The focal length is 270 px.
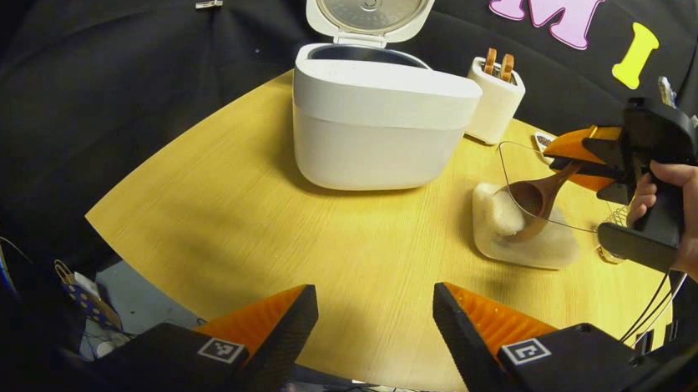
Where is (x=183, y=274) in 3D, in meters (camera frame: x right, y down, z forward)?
(-0.197, 0.112, 0.261)

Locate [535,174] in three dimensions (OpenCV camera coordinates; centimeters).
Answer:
(31.4, -3.3, 37.1)

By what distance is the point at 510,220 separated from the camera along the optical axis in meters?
0.271

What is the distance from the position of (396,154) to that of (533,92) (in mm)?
688

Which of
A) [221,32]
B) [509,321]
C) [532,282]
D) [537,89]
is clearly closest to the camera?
[509,321]

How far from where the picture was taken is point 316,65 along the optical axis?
24.2cm

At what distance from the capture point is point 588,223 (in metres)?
0.392

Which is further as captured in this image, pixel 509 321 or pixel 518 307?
pixel 518 307

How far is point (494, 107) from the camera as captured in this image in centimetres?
45.5

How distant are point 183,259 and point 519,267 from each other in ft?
1.488

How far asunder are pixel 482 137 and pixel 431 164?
0.271m

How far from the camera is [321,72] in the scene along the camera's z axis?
235 mm

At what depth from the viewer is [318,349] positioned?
23.3 cm

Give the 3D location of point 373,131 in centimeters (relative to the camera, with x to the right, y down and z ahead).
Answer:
(2.6, -7.8, 27.5)

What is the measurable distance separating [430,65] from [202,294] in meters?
0.839

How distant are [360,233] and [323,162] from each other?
0.376 ft

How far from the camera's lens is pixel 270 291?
27.3 centimetres

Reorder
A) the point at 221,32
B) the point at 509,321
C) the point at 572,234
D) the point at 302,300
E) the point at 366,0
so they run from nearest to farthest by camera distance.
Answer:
the point at 509,321 < the point at 302,300 < the point at 572,234 < the point at 366,0 < the point at 221,32

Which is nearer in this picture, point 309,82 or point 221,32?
point 309,82

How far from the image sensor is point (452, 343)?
0.105 metres

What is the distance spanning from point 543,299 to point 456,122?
1.033 ft

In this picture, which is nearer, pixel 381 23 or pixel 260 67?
pixel 381 23

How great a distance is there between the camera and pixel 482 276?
31.3 cm
